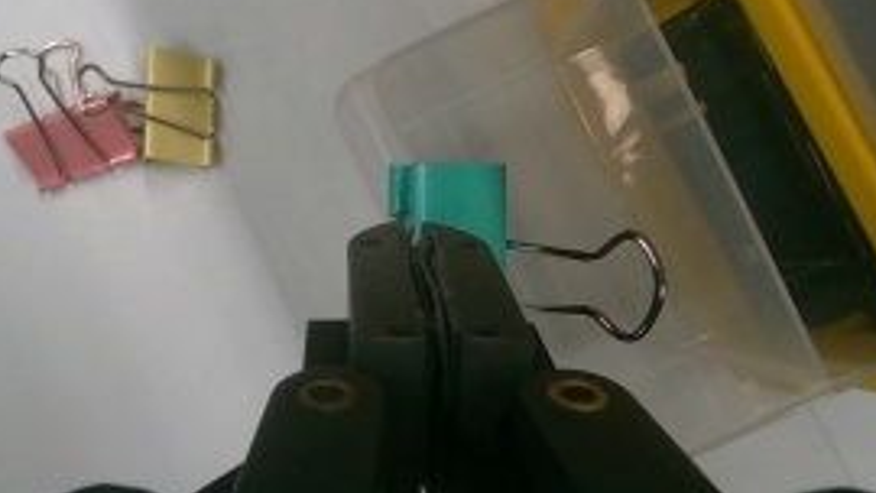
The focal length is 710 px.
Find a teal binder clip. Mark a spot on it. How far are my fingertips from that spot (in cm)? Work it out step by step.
Where the fingertips would meet: pixel (410, 320), depth ≈ 11.2 cm
Teal binder clip: pixel (449, 192), depth ≈ 12.4 cm
Ahead = object depth − fingertip depth = 12.4 − 11.2 = 1.2 cm
Right of the fingertips ≈ 0.8 cm
Down from the fingertips ≈ -2.1 cm
Distance = √(ahead² + right² + down²) = √(1.2² + 0.8² + (-2.1)²) = 2.5 cm
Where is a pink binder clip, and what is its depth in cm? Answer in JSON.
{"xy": [73, 144], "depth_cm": 26.1}
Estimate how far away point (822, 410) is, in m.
0.265
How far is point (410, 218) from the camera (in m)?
0.129
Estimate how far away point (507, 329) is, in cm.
8.1
